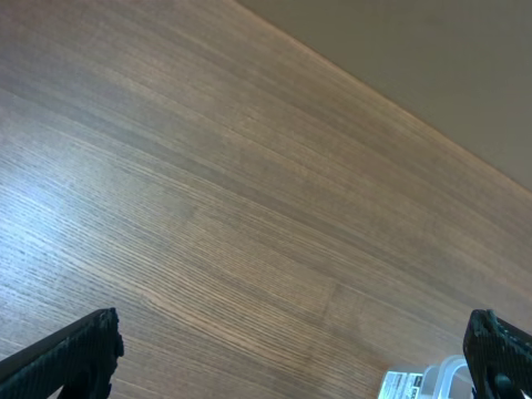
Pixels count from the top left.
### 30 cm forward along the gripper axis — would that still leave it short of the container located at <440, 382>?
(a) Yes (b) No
(b) No

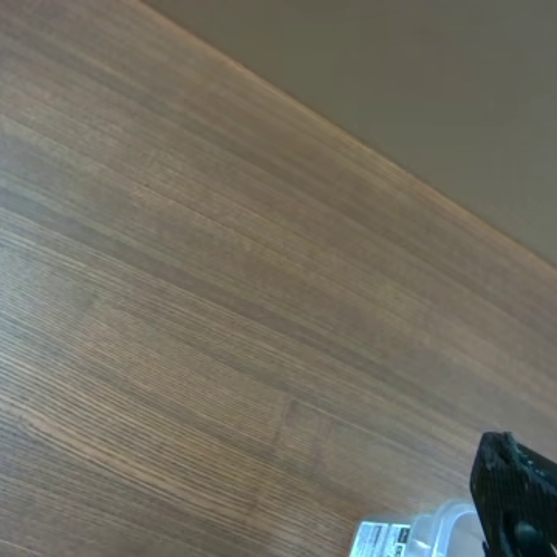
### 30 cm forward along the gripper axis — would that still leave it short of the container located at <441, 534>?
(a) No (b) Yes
(a) No

